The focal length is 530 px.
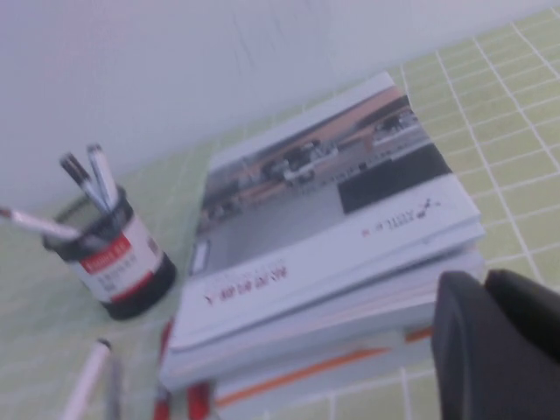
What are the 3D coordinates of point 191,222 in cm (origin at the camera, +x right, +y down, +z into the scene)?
(-9.8, 0.8, 63.7)

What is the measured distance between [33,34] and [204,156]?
0.303 m

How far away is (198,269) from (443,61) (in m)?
0.461

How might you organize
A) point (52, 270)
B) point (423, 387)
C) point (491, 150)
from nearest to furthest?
point (423, 387), point (491, 150), point (52, 270)

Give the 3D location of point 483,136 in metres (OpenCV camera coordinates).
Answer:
(0.199, -0.076, 0.504)

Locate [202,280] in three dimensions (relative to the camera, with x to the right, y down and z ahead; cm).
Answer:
(-5.2, 4.8, 39.4)

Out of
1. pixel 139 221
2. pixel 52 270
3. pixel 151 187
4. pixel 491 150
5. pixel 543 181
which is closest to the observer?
pixel 543 181

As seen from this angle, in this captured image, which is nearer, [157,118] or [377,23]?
[377,23]

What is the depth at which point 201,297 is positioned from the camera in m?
0.377

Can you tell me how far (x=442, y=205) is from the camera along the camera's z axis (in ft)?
1.087

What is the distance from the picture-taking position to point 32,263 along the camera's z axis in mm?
760

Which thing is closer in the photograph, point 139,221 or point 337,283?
point 337,283

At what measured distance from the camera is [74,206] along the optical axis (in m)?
0.551

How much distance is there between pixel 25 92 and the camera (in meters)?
0.838

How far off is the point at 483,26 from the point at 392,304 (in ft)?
1.781

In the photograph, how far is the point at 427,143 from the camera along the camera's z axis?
0.397 metres

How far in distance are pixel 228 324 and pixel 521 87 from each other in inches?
15.79

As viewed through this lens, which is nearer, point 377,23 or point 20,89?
point 377,23

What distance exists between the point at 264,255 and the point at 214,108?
48.7 cm

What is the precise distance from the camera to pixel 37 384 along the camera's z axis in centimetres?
51.4

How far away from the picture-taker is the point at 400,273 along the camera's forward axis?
319mm

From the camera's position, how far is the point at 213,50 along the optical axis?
0.765 m

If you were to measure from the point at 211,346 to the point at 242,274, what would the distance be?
58 mm
